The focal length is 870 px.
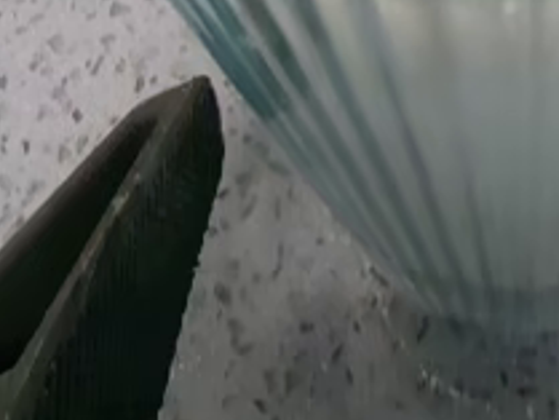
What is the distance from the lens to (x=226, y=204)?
0.169 metres

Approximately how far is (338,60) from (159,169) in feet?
0.160

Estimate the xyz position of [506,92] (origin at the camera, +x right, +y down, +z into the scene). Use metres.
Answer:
(0.016, -0.008, 0.060)

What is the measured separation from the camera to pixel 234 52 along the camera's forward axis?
0.075 meters

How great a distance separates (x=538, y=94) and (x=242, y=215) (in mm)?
111

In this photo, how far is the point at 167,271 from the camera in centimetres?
11.2

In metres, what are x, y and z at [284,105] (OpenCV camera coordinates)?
(0.001, -0.010, 0.080)

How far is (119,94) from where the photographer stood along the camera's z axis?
0.607 feet

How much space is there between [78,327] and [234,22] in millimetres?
36

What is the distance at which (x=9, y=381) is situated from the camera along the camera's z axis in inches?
3.21

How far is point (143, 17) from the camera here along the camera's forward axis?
7.55 inches

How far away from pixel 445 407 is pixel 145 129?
0.069 meters

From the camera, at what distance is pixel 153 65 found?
18.6cm

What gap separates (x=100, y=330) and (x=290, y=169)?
0.265 feet

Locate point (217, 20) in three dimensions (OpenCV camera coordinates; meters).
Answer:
(-0.004, -0.015, 0.068)

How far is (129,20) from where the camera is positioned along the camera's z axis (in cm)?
19.2

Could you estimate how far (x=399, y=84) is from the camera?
6.3 centimetres

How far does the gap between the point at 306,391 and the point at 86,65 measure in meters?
0.085
